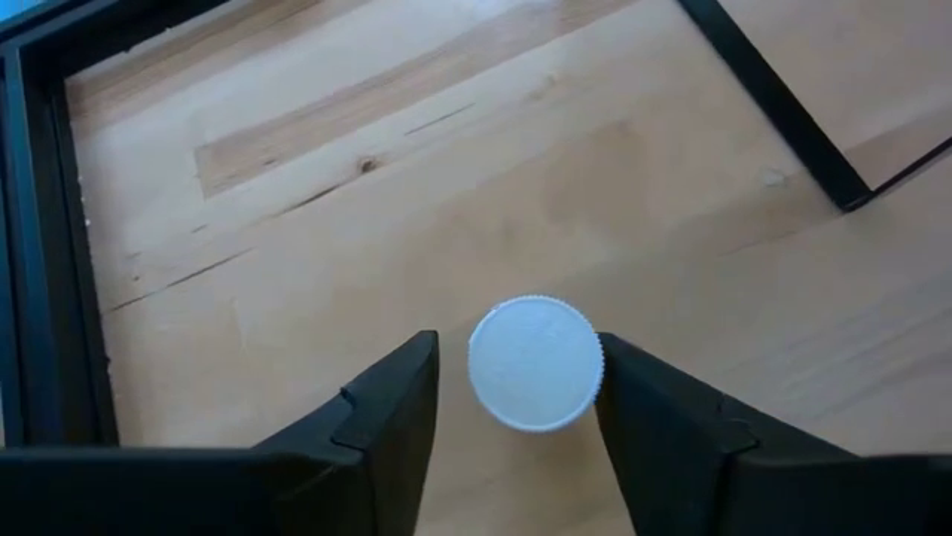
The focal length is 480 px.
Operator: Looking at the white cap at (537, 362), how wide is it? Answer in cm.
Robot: Roughly 2.5 centimetres.
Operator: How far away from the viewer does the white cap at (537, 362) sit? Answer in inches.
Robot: Roughly 3.6 inches.
